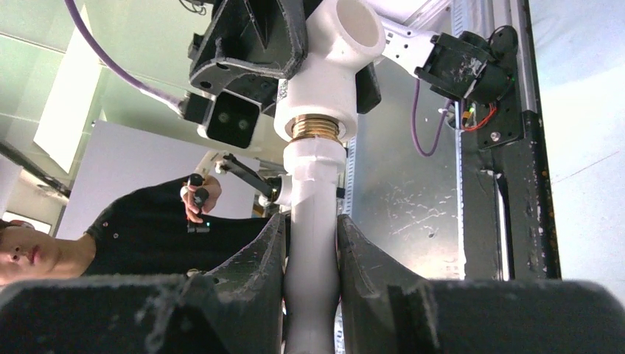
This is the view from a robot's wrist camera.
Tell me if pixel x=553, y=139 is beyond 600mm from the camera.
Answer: no
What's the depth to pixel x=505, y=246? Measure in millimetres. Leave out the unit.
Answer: 445
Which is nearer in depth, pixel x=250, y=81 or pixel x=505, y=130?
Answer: pixel x=250, y=81
